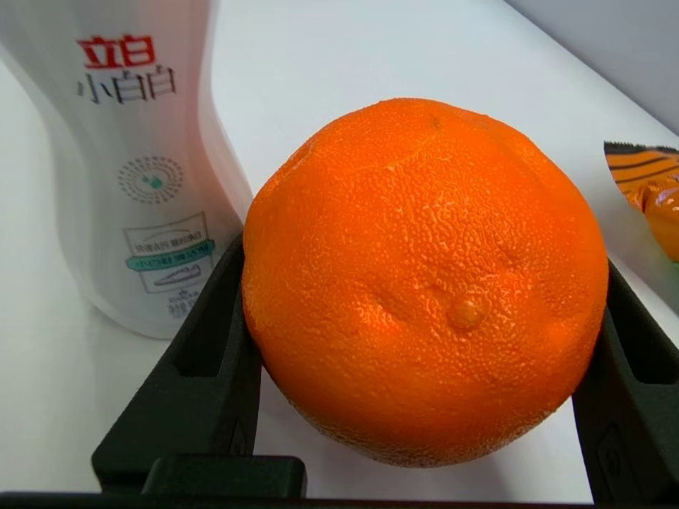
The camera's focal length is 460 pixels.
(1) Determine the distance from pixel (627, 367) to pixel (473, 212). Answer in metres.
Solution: 0.042 metres
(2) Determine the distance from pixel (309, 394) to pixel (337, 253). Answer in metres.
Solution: 0.026 metres
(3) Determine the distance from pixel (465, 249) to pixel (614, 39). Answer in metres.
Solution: 0.319 metres
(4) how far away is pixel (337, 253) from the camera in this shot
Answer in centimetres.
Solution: 7.9 centimetres
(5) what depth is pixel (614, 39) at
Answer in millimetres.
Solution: 305 millimetres
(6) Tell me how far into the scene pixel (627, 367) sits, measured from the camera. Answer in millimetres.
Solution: 82 millimetres
